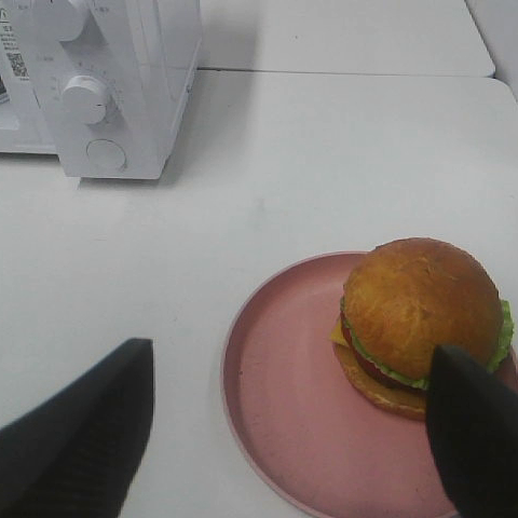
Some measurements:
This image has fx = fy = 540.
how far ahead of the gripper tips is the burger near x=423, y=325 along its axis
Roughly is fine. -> about 18 centimetres
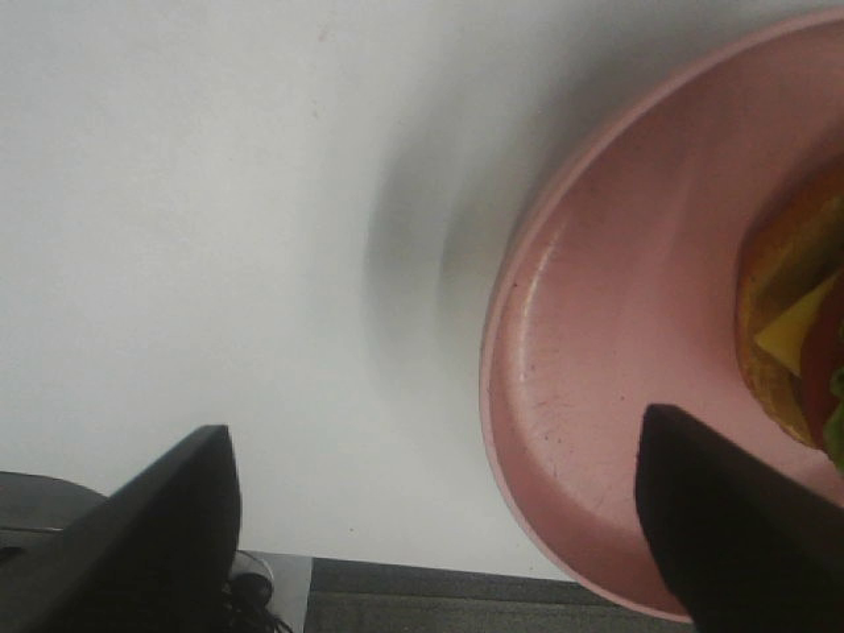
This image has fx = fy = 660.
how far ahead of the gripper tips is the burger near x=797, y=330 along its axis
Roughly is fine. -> about 8 centimetres
